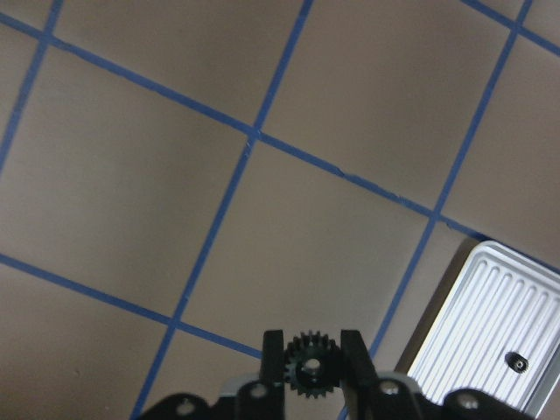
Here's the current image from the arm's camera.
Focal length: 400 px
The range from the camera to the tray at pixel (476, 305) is 513 millimetres.
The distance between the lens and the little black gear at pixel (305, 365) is 147 millimetres.
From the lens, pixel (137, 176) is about 452 millimetres away.
